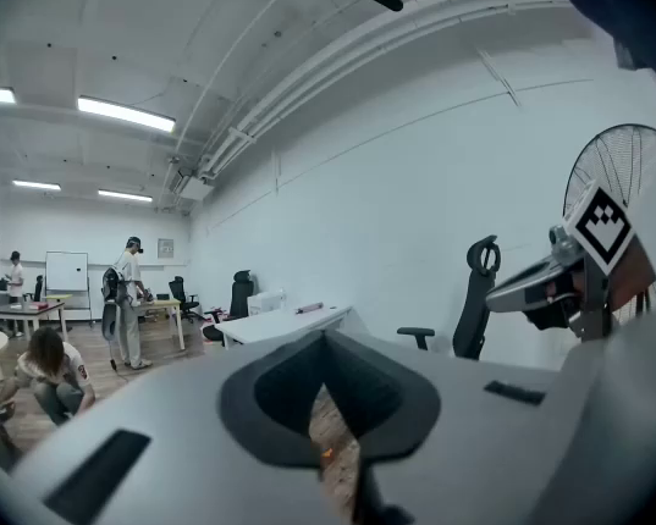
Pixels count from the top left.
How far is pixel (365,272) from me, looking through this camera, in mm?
1472 mm.
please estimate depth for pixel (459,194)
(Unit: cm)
102.0 cm.
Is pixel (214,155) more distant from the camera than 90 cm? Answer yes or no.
Yes.
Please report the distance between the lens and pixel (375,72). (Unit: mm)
1248 mm.
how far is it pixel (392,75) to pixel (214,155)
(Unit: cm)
239.0 cm.
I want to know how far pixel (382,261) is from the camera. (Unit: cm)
138.2 cm.
